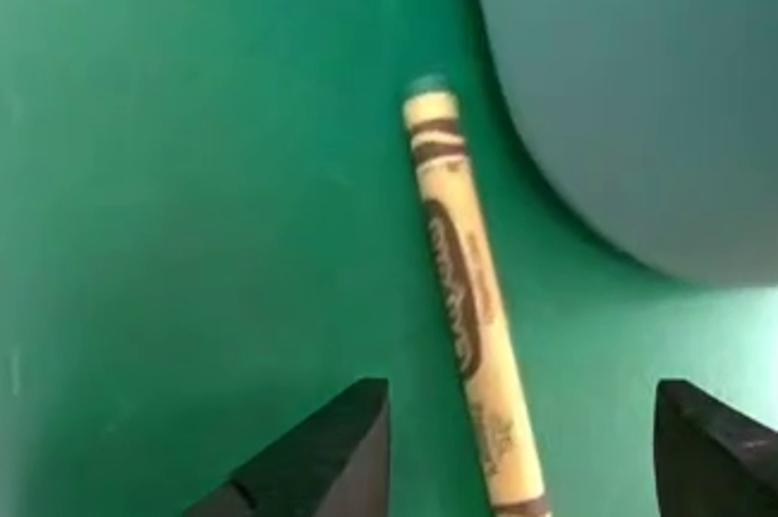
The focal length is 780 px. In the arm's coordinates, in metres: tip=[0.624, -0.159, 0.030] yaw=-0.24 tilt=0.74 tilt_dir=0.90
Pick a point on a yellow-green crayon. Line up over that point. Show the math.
Yellow-green crayon: at (482, 355)
Going straight down, the gripper lands at: (515, 433)
Gap right in the image ≈ -0.006 m
Gap up in the image ≈ 0.011 m
Image right, in the arm's axes = (cos(yaw), sin(yaw)) = (cos(-0.24), sin(-0.24)) = (0.971, -0.238)
Image up, in the arm's axes = (-sin(yaw), cos(yaw)) = (0.238, 0.971)
Move = gap right × image right + gap up × image up = -0.006 × (0.971, -0.238) + 0.011 × (0.238, 0.971) = (-0.003, 0.012) m
New position = tip + move = (0.624, -0.159) + (-0.003, 0.012) = (0.621, -0.147) m
Length of the move = √((-0.003)² + 0.012²) = 0.012 m
Lined up to begin with (within 0.02 m)? 0.012 < 0.02, so yes
